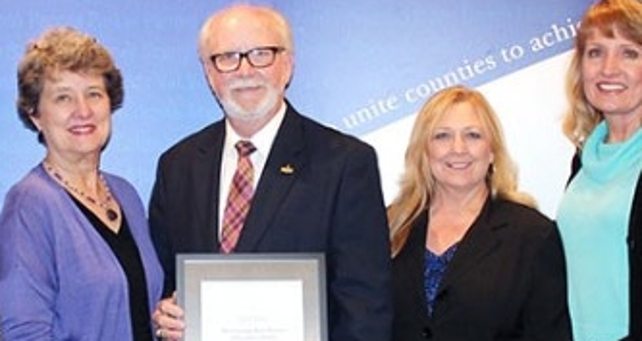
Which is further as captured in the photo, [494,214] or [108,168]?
[108,168]

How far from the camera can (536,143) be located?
4720 mm

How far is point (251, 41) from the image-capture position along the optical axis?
3562 mm

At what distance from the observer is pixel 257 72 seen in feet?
11.7

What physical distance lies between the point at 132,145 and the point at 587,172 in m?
1.79

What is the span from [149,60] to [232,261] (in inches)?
55.0

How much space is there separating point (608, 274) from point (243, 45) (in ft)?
4.54

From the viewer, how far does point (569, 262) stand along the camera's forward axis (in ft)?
12.3

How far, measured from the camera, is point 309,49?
459 cm

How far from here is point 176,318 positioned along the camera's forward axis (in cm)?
339

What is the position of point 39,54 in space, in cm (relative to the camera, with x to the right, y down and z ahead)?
(-91, -38, 356)

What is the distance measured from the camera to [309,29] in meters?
4.58

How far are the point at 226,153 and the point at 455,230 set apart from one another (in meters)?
0.81

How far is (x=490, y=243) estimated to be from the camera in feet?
11.9

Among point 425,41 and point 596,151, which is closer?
point 596,151

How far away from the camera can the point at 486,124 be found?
3.79 metres

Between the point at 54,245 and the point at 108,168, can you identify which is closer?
the point at 54,245

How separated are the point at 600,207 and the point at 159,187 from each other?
1.44 m

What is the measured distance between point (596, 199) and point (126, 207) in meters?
1.54

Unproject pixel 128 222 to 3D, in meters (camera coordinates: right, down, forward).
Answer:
(-0.63, 0.17, 3.60)

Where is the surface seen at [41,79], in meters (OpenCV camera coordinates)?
(-0.90, -0.29, 3.53)
